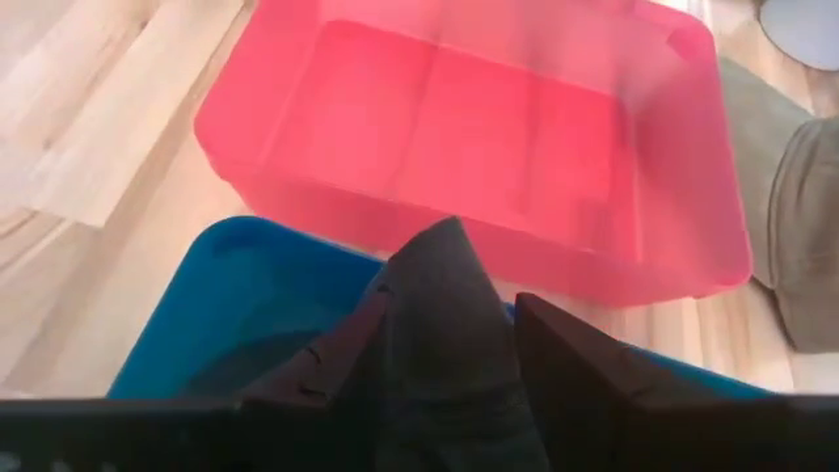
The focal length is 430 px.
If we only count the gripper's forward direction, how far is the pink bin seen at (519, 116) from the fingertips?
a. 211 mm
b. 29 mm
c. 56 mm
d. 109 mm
a
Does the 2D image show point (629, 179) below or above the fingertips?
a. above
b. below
a
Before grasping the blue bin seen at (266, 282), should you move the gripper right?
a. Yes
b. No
b
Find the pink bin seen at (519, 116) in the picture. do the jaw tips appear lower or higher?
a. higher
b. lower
b
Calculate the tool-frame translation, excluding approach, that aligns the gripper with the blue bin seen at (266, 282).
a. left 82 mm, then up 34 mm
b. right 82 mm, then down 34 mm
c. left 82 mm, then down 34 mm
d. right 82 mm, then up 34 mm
c
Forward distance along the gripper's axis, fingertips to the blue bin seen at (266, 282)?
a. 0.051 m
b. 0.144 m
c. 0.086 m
c
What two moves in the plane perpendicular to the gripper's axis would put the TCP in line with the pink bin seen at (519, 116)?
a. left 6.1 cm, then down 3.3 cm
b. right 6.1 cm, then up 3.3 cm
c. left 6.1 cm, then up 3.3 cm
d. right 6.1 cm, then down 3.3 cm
b
